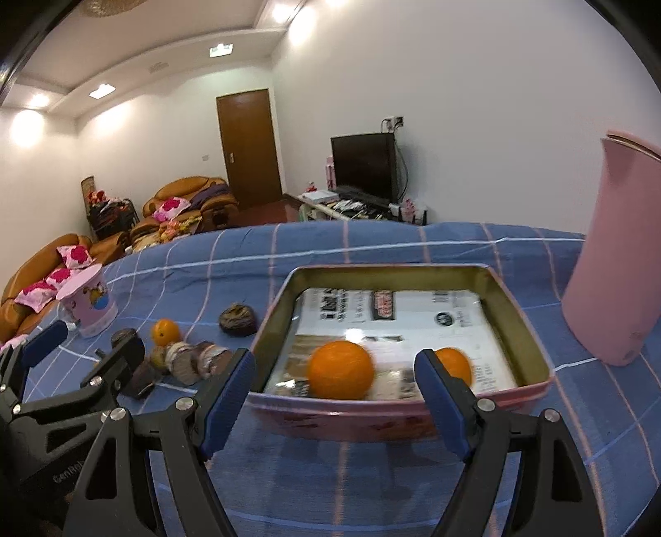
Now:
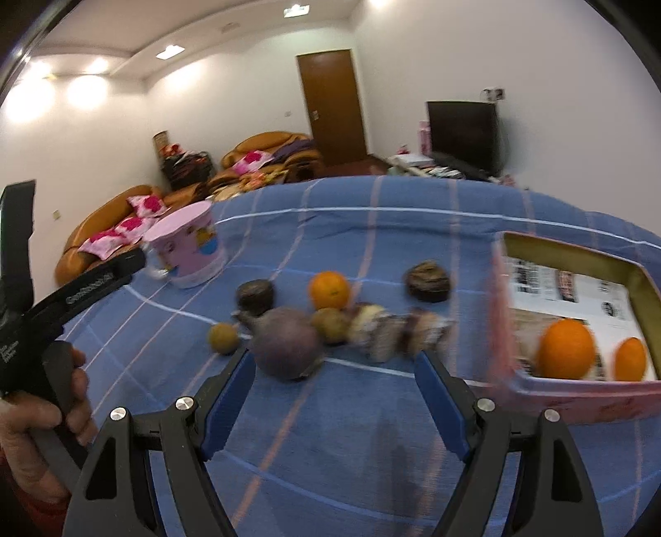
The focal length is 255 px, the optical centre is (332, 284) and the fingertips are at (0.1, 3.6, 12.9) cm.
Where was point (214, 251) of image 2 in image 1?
[105, 306]
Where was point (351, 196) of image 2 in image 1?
[199, 252]
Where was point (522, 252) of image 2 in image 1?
[326, 282]
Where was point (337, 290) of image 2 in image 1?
[163, 332]
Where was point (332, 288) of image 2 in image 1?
[161, 330]
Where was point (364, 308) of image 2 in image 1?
[175, 344]
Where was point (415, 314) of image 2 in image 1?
[201, 347]
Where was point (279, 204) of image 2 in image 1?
[153, 263]
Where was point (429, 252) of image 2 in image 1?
[251, 293]
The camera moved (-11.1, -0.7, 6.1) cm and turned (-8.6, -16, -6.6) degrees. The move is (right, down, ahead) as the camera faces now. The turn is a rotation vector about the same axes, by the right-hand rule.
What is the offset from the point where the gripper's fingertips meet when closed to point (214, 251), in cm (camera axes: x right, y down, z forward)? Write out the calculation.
Same point in image 1: (105, 306)
Lens distortion: too large to triangulate
Depth: about 29.5 cm
Right of the camera: about -15.0 cm
Down from the camera: about -4.1 cm
Offset = (right, down, depth) - fingertips = (-15.0, -4.1, 29.5) - (0.1, 3.6, 12.9) = (-15.1, -7.7, 16.6) cm
If I closed now, would that point be between the fingertips? no
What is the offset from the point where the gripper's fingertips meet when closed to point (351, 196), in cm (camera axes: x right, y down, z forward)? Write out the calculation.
Same point in image 1: (199, 252)
Lens distortion: too large to triangulate
Depth: about 29.0 cm
Right of the camera: about 2.3 cm
Down from the camera: about -10.5 cm
Offset = (right, down, depth) - fingertips = (2.3, -10.5, 29.0) - (0.1, 3.6, 12.9) = (2.2, -14.1, 16.1) cm
If I closed now, would that point be between the fingertips? no
